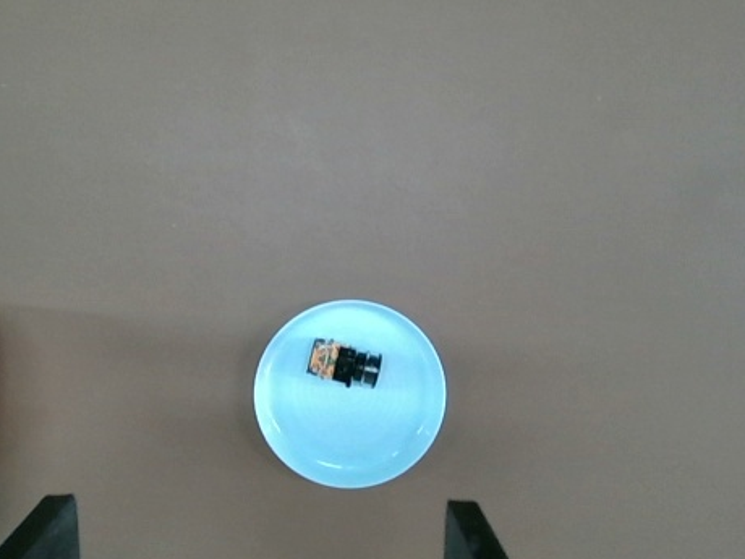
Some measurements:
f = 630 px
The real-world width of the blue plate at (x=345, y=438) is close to 185 mm.
